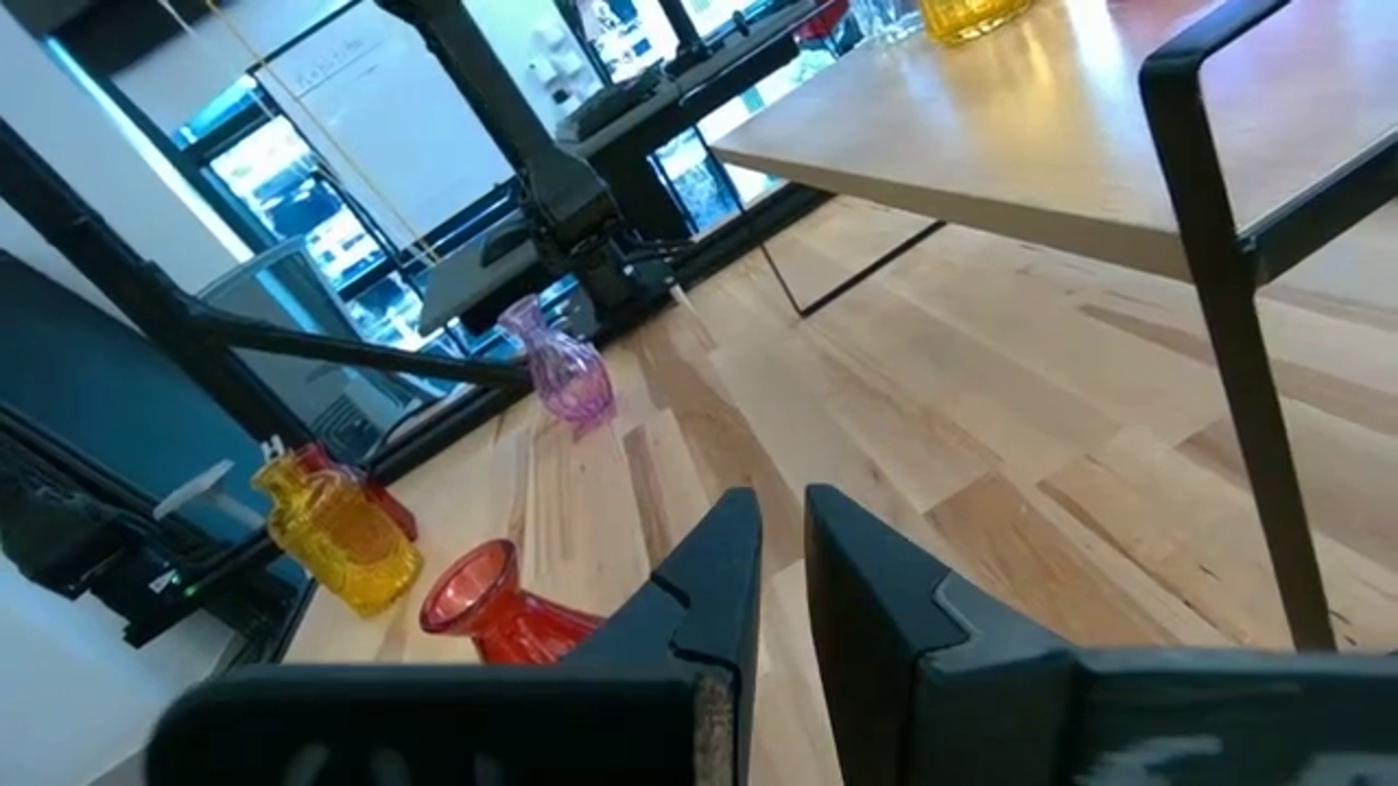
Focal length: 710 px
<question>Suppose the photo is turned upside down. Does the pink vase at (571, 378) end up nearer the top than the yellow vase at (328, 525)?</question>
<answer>no</answer>
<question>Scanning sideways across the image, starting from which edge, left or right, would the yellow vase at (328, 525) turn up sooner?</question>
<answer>left</answer>
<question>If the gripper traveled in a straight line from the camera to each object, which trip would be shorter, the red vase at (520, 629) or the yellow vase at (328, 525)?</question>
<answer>the red vase</answer>
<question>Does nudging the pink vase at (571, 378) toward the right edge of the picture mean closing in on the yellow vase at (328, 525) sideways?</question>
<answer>no</answer>
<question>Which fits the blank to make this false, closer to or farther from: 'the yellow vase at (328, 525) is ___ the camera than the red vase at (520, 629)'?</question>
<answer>closer to</answer>
